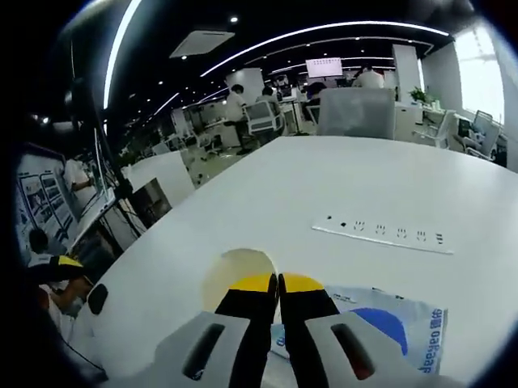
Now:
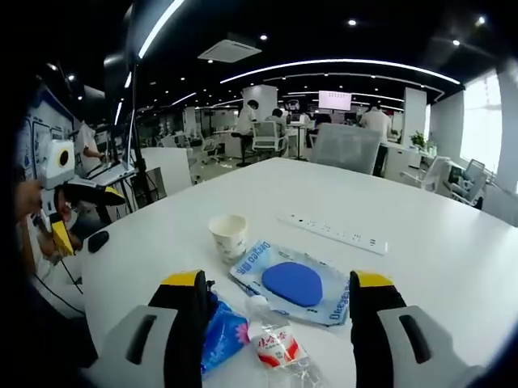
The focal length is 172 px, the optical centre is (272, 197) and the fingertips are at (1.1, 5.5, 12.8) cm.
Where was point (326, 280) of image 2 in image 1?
[408, 322]
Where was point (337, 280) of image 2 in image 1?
[422, 318]
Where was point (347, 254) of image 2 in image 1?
[418, 265]
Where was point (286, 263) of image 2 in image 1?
[352, 311]
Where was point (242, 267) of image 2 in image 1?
[283, 336]
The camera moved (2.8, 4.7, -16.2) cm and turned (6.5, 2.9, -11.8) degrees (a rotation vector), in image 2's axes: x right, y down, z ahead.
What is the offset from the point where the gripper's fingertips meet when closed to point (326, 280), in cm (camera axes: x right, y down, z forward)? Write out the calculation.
Same point in image 1: (408, 322)
Lens distortion: too large to triangulate
Depth by eye ~ 26.5 cm
Right of the camera ~ 9.4 cm
Down from the camera ~ 14.5 cm
Offset = (right, down, depth) - fingertips = (9.4, 14.5, 26.5) - (1.1, 5.5, 12.8) = (8.3, 9.0, 13.7) cm
Between the fingers? no
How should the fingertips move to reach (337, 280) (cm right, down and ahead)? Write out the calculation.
Same point in image 1: (422, 318)
Lens distortion: too large to triangulate
Depth by eye ~ 26.0 cm
Right of the camera ~ 11.4 cm
Down from the camera ~ 14.7 cm
Offset = (right, down, depth) - fingertips = (11.4, 14.7, 26.0) - (1.1, 5.5, 12.8) = (10.3, 9.2, 13.2) cm
Between the fingers? no
